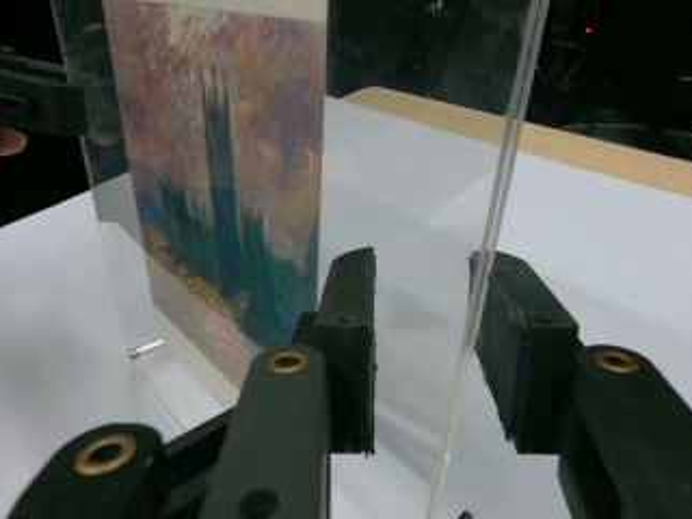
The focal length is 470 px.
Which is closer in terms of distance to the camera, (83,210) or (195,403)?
(195,403)

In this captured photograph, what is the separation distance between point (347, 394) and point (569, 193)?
38.9 cm

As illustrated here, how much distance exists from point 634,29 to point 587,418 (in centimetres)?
208.4

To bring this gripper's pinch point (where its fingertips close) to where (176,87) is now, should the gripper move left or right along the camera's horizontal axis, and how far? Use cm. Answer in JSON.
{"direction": "left", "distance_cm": 8.2}

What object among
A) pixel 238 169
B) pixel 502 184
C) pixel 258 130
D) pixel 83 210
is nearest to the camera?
pixel 502 184

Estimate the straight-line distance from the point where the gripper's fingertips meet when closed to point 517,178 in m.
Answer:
0.37

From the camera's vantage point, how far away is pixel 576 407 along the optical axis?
6.6 centimetres

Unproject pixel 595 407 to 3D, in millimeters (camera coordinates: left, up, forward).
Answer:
(-33, -19, 59)

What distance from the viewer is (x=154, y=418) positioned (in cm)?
29.2

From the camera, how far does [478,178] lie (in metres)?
0.08

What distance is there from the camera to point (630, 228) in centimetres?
35.0

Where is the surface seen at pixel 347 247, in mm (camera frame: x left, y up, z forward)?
(-1, 3, 116)

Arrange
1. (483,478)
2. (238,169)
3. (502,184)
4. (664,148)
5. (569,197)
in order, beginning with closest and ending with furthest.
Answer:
(502,184) → (238,169) → (483,478) → (569,197) → (664,148)

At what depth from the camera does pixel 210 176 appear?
0.594ft

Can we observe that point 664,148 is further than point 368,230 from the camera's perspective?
Yes

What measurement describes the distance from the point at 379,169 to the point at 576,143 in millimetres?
479

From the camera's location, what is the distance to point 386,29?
88 mm

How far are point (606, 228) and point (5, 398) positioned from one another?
1.471ft

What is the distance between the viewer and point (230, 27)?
0.14m

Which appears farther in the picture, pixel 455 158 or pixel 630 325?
pixel 630 325

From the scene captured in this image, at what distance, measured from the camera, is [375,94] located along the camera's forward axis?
94 millimetres

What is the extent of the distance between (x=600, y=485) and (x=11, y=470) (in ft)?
1.07

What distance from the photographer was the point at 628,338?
0.892 feet

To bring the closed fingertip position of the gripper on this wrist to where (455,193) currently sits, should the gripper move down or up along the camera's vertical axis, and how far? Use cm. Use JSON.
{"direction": "up", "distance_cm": 2.0}

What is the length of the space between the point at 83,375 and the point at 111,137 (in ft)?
0.58

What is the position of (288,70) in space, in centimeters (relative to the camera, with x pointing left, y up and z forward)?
(1.4, 4.8, 12.0)

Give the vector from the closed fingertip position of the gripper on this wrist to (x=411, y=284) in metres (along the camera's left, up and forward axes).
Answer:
(0.005, 0.003, -0.016)
